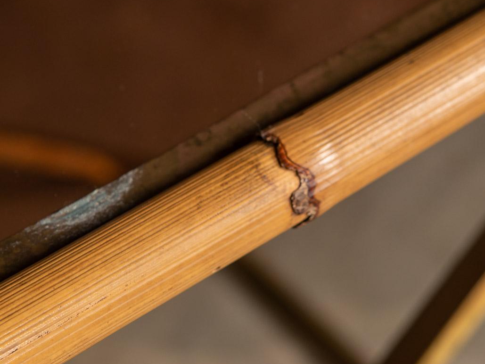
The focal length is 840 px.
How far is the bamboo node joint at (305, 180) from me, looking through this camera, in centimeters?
Its depth is about 18.5 centimeters.
